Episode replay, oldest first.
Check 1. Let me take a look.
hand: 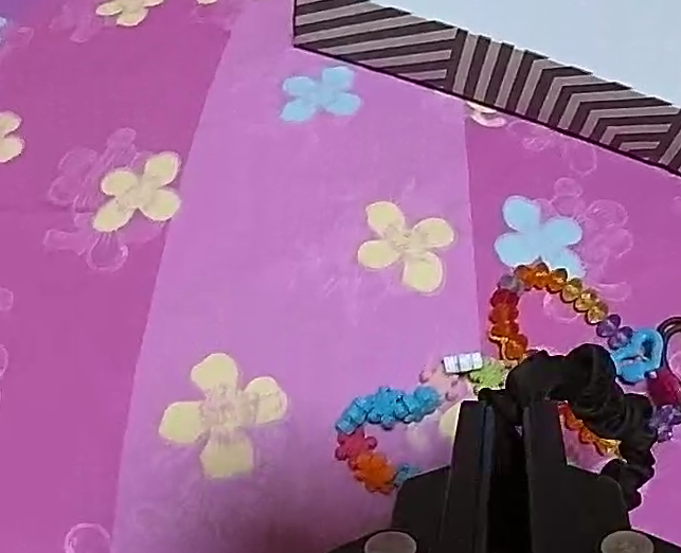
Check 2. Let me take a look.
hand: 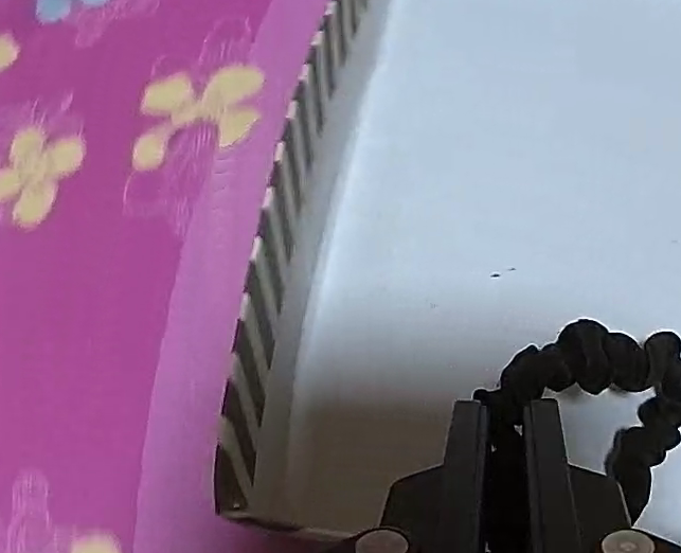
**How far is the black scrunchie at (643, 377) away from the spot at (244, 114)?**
5.6 inches

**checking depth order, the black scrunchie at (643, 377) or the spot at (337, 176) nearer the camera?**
the black scrunchie at (643, 377)

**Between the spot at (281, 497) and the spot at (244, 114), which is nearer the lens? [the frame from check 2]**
the spot at (281, 497)

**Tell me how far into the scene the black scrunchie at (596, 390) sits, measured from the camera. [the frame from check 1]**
5.5 inches

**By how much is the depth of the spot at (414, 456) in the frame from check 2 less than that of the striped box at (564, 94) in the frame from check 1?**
4.4 inches

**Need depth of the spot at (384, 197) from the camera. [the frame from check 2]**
7.2 inches

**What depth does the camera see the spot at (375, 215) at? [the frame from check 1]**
9.7 inches

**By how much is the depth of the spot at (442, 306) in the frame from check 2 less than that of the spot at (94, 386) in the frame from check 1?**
1.6 inches

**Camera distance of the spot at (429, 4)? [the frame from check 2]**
8.6 inches

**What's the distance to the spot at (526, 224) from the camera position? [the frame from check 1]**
9.8 inches

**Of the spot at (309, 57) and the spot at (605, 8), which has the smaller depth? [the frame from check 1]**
the spot at (309, 57)

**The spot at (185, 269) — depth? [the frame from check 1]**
9.1 inches

